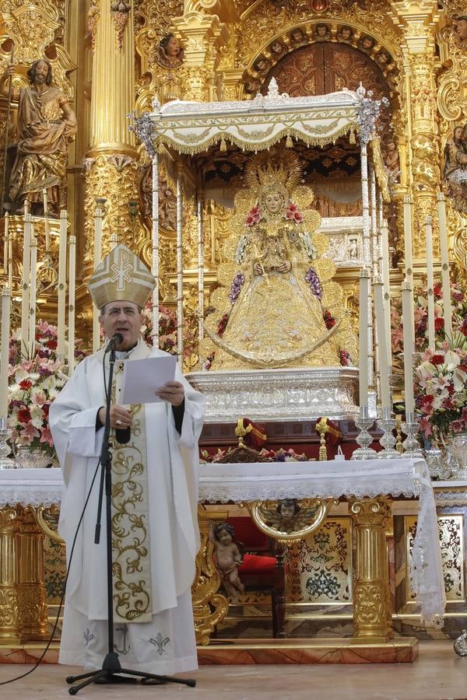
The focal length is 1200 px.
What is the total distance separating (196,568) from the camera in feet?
19.7

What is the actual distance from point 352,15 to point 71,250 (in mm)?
5497

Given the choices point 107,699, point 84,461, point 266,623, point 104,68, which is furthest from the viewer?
point 104,68

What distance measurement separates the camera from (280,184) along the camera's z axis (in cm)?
967

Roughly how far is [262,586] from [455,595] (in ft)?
3.76

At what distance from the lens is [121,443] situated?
540 cm

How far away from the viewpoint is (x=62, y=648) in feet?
17.4

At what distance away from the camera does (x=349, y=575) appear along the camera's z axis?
258 inches

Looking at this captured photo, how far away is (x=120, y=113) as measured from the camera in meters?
11.5

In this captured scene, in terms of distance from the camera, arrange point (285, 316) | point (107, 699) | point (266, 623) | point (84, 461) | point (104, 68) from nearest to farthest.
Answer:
point (107, 699)
point (84, 461)
point (266, 623)
point (285, 316)
point (104, 68)

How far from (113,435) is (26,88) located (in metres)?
7.23

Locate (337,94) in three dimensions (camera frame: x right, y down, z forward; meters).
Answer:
(0.80, -1.98, 9.27)

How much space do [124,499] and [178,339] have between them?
168 inches

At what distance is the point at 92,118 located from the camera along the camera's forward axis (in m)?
11.7

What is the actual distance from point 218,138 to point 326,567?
4.03m

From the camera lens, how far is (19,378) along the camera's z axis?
6.75 m

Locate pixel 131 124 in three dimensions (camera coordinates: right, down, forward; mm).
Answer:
(-923, -2048, 10898)

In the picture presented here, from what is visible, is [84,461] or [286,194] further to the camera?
[286,194]

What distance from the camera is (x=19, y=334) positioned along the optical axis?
7.40 m

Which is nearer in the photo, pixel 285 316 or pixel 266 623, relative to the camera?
pixel 266 623

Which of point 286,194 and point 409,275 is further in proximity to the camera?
point 286,194

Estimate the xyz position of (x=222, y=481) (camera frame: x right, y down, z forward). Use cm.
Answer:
(-6, 65, 589)

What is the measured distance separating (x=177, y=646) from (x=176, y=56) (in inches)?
314
